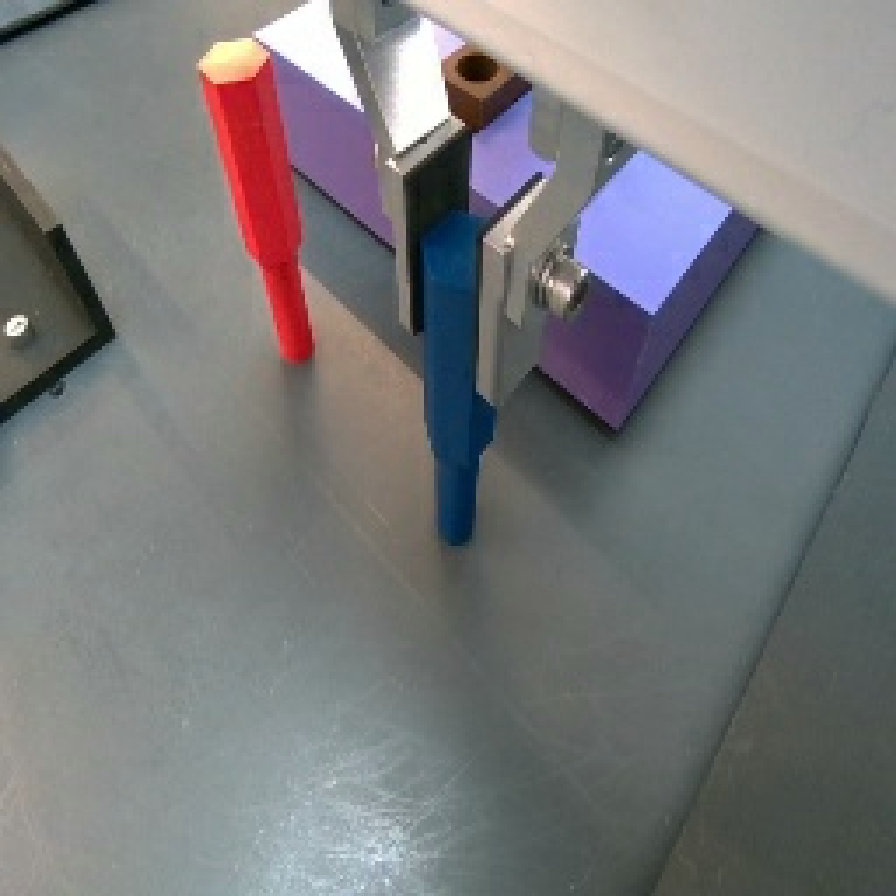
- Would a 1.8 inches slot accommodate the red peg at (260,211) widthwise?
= yes
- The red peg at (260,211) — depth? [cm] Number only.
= 19.4
